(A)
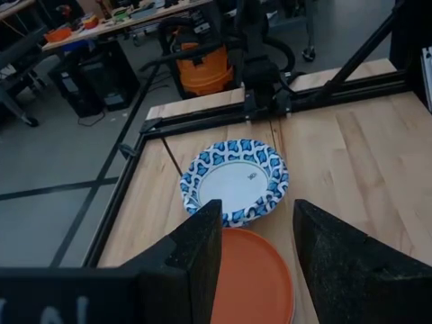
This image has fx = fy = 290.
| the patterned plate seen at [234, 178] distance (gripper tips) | 44.3 cm. |
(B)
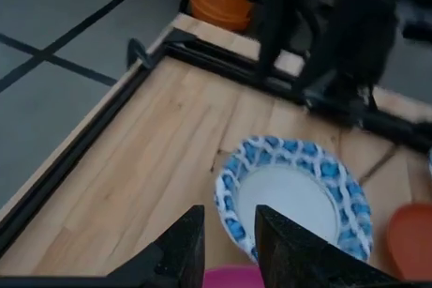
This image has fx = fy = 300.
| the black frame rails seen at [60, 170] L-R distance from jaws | 21.0 cm left. |
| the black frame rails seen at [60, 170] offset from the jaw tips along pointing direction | 28.6 cm. |
